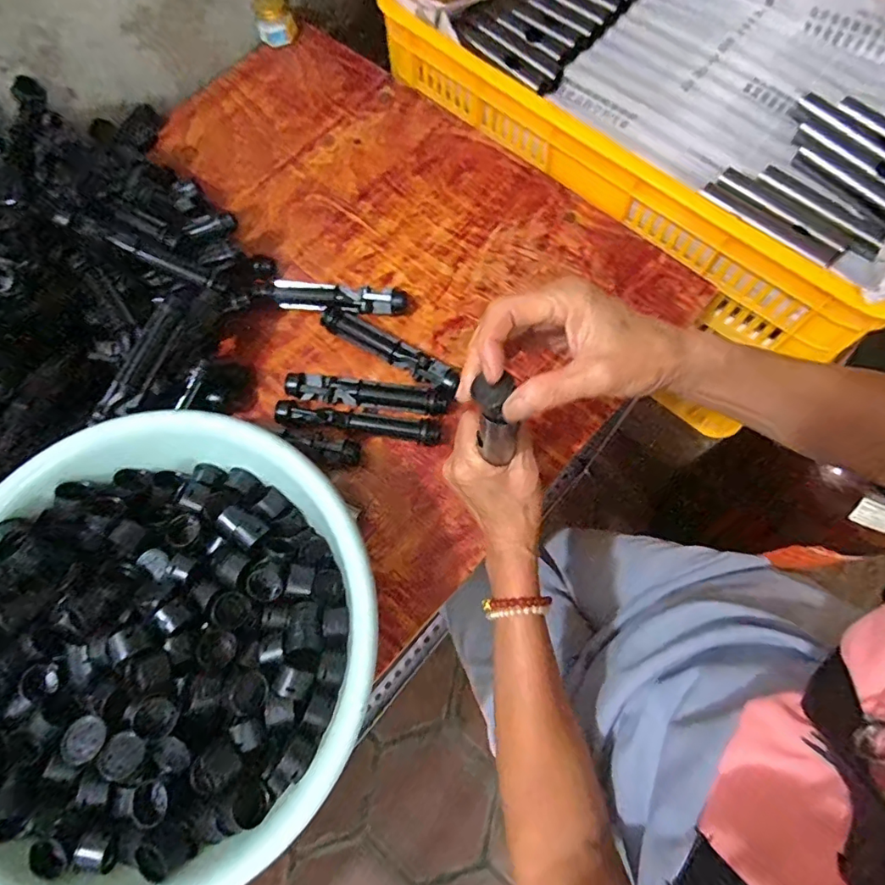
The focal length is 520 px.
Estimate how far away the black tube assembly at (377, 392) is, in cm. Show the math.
Edge pixels: (283, 384), (450, 403)
Actual span ≈ 15.1 cm
Span in pixels = √((450 - 283)² + (403 - 384)²) = 168 px
Distance from the camera = focal length · actual span / span in pixels = 520 · 15.1 / 168 = 46.7 cm
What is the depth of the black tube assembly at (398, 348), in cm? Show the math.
Edge pixels: (322, 312), (457, 386)
Actual span ≈ 14.2 cm
Span in pixels = √((457 - 322)² + (386 - 312)²) = 154 px
Distance from the camera = focal length · actual span / span in pixels = 520 · 14.2 / 154 = 47.9 cm
